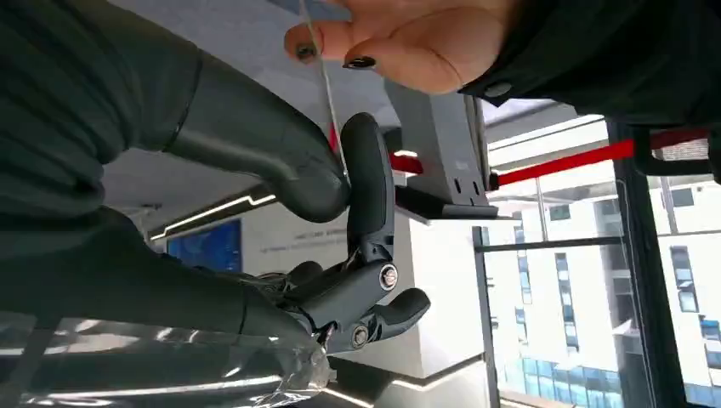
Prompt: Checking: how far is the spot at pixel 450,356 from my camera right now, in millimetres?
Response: around 3293 millimetres

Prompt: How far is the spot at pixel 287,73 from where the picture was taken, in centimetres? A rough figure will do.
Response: around 222 centimetres

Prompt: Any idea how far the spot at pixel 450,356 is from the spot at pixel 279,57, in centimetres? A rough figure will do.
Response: around 281 centimetres

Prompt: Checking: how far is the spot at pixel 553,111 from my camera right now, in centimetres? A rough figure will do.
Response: around 305 centimetres

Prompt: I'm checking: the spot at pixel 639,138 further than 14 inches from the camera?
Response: yep

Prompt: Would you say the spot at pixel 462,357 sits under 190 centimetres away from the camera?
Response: nope

